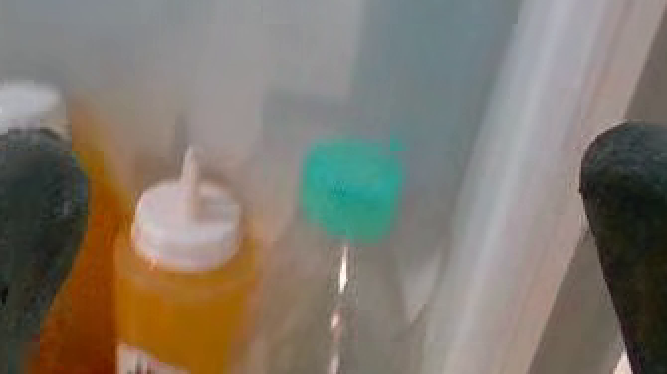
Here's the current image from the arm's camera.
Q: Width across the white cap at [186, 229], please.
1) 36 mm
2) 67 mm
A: 1
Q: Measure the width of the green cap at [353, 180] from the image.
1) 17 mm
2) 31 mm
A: 2
